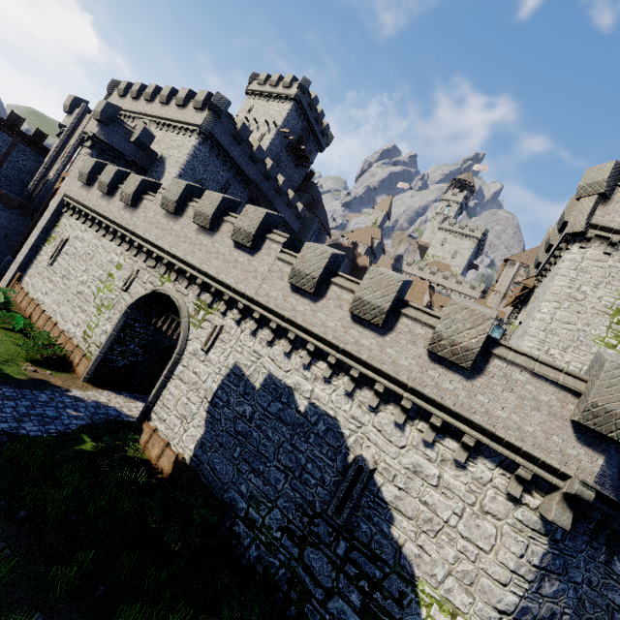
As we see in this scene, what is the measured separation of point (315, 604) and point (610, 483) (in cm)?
928

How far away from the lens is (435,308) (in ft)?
192

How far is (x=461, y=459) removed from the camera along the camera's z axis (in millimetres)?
9297

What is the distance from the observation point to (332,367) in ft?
38.3

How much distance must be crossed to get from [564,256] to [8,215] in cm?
4173

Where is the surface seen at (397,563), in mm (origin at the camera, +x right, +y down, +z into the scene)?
(2647, 7648, 9359)

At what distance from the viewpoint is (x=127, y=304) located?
56.0 ft

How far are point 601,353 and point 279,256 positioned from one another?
36.8 ft

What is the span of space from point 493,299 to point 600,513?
44.2 meters

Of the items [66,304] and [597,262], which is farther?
[66,304]

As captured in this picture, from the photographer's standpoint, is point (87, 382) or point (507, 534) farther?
point (87, 382)

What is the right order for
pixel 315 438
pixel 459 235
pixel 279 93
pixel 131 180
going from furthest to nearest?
pixel 459 235
pixel 279 93
pixel 131 180
pixel 315 438

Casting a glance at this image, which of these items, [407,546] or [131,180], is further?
[131,180]

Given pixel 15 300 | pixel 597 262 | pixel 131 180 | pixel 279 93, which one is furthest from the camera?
pixel 279 93

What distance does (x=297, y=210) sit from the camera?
147ft

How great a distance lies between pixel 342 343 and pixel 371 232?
61.6 meters

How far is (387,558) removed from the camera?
9492mm

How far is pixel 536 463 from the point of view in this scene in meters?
8.45

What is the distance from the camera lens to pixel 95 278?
19.3 meters

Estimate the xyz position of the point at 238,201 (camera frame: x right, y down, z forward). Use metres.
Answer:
(-3.74, -5.68, 16.30)

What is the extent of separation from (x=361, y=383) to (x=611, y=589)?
37.6ft

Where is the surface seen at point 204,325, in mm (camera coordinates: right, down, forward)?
(-5030, 719, 14836)

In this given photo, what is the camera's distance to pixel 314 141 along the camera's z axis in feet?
166
